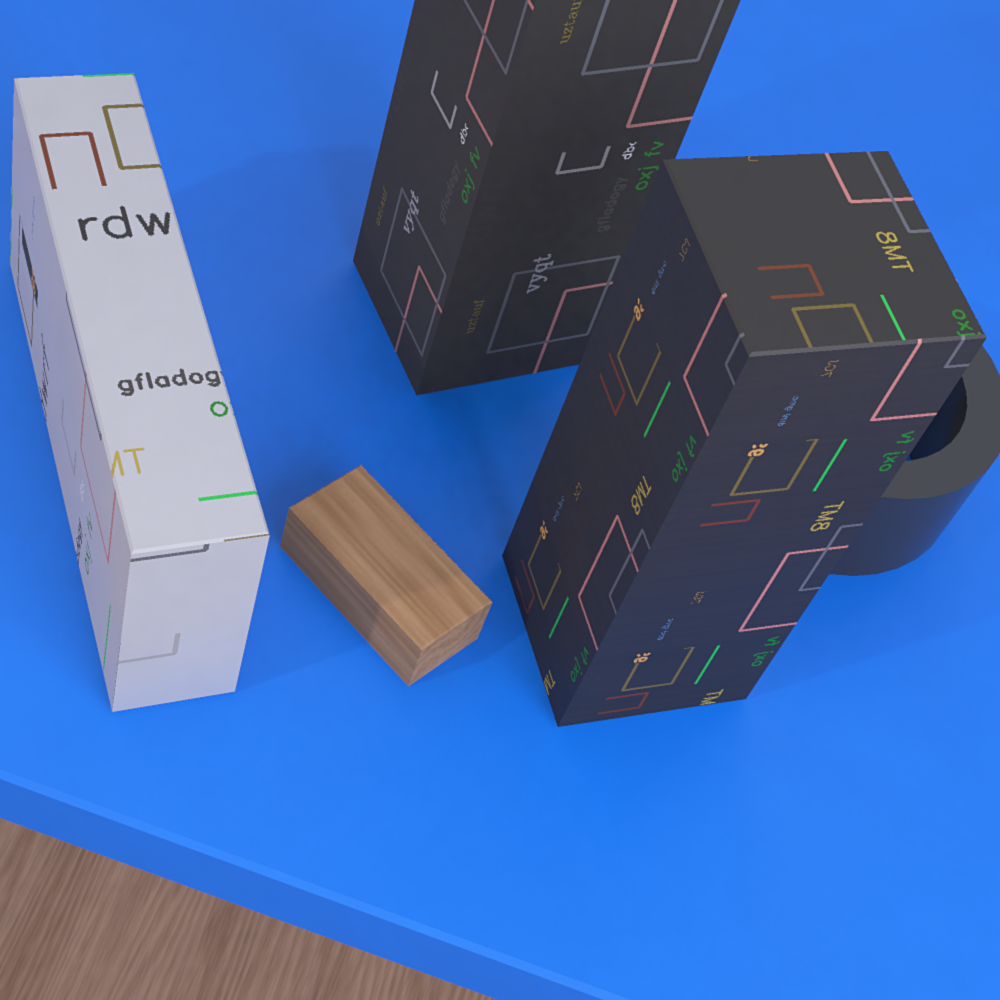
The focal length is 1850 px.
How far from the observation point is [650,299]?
19.72 inches

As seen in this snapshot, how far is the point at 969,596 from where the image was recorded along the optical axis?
0.671 m

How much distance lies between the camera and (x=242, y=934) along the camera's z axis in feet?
4.514

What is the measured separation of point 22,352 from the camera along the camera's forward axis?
2.096 ft

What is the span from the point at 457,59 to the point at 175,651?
203mm

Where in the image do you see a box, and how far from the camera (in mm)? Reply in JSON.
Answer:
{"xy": [731, 425], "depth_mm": 475}

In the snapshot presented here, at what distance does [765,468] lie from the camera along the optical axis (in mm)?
498

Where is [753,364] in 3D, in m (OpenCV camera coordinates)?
(0.062, -0.033, 0.454)

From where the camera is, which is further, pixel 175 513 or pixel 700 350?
pixel 175 513

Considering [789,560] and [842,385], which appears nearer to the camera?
[842,385]

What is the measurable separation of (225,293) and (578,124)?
0.537ft

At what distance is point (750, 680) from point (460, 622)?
0.100 m

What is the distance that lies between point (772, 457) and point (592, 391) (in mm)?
71

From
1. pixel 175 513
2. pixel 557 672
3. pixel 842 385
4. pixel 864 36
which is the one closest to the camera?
pixel 842 385

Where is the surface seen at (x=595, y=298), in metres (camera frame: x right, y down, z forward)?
(0.034, -0.072, 0.661)

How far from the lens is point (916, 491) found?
63.0 centimetres

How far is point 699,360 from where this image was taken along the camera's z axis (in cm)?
47.6

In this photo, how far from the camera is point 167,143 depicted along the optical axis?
71.2 centimetres
